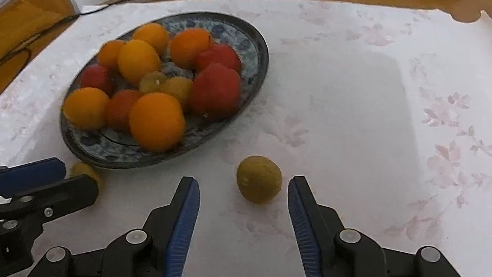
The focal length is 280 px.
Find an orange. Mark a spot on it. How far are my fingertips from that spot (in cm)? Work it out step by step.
Where the fingertips would meet: pixel (246, 190), depth: about 12.9 cm
Orange: pixel (155, 116), depth: about 14.9 cm
Ahead = object depth - fingertip depth = 14.9 - 12.9 = 2.0 cm
Right of the fingertips: about -5.0 cm
Down from the fingertips: about -3.5 cm
Distance = sqrt(ahead^2 + right^2 + down^2) = sqrt(2.0^2 + (-5.0)^2 + (-3.5)^2) = 6.4 cm
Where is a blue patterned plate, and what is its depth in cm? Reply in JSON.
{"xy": [105, 148], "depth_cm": 17.4}
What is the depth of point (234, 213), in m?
0.141
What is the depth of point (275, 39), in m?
0.240
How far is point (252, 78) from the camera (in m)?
0.190
